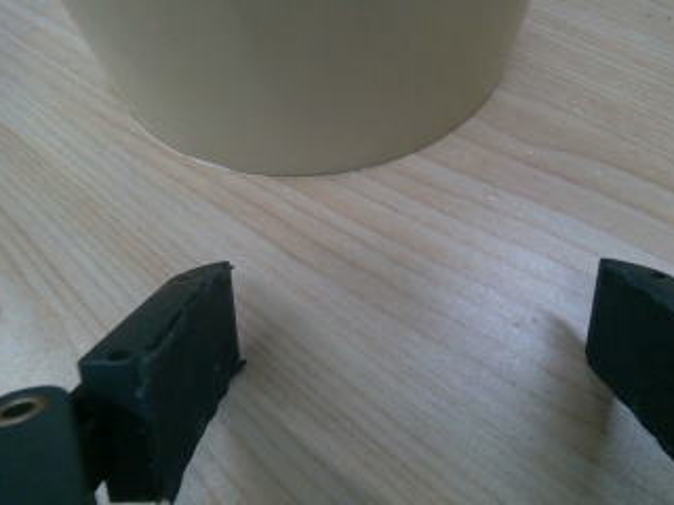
How big is the depth gap between the point at (68,173) and the pot at (306,72)?
Roughly 0.034 meters
The point at (559,211) is how far from the camera?
Roughly 0.116 meters
Give me the depth of the point at (100,255).
Roughly 0.119 meters
what is distance between the pot at (306,72) and the point at (367,72)
Roughly 0.014 meters
